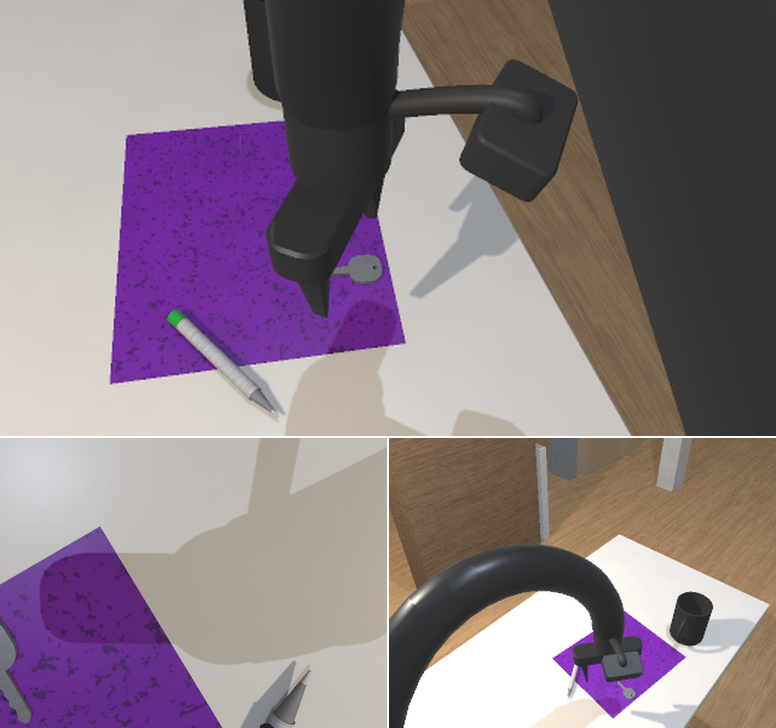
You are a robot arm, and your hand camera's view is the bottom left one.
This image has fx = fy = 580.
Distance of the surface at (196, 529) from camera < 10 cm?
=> no
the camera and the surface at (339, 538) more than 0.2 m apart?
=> yes
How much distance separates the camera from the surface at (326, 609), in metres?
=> ~0.26 m
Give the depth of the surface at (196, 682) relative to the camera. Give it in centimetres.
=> ~27 cm
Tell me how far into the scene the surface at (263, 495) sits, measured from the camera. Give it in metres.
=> ~0.24 m
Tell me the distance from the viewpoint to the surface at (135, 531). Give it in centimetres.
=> ~24 cm
